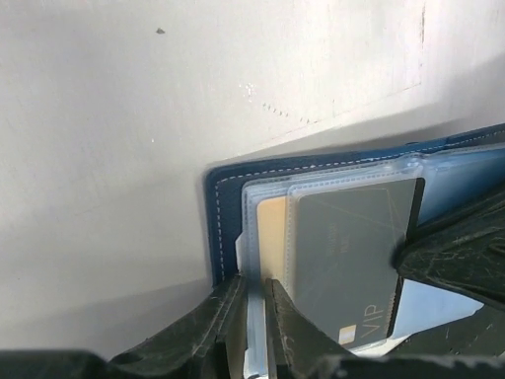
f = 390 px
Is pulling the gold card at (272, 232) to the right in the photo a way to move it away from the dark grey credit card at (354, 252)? No.
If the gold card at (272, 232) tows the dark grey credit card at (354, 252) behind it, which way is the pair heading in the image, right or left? Left.
